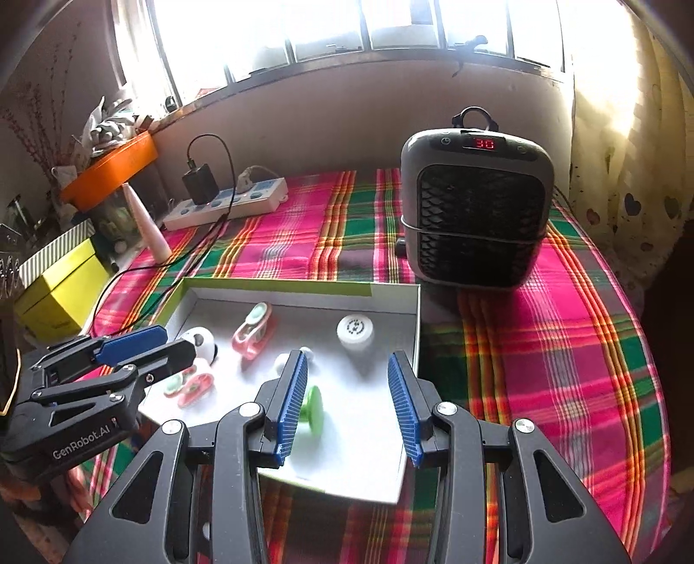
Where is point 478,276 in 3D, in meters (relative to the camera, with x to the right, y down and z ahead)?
(0.107, -0.012, 0.196)

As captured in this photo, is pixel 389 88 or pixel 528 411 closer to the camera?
pixel 528 411

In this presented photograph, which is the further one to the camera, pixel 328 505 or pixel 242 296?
pixel 242 296

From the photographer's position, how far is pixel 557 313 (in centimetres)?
18.5

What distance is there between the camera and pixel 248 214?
1.268 ft

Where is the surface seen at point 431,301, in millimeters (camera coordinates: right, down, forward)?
(73, 9, 219)

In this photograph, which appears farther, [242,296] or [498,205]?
[242,296]

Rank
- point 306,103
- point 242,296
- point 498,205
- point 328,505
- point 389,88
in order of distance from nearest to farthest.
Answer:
point 328,505
point 498,205
point 242,296
point 389,88
point 306,103

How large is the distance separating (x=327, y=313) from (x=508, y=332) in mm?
154

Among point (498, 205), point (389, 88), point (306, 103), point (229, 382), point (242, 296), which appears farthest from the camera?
point (306, 103)

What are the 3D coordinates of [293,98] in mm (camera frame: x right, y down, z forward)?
(-96, -357, 394)

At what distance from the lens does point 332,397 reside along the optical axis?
0.178m

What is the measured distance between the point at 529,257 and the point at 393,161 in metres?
0.368

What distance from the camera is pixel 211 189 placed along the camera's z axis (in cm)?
41.0

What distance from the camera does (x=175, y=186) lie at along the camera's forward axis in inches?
20.83

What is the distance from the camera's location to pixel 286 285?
0.723ft

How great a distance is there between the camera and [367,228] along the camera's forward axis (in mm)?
312

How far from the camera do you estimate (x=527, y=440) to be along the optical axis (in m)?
0.056

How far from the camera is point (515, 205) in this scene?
0.479ft

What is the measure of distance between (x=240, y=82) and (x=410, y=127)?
13.52 inches

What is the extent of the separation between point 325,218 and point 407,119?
0.855 ft

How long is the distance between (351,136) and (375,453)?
1.596 feet

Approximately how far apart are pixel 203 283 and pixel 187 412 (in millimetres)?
131
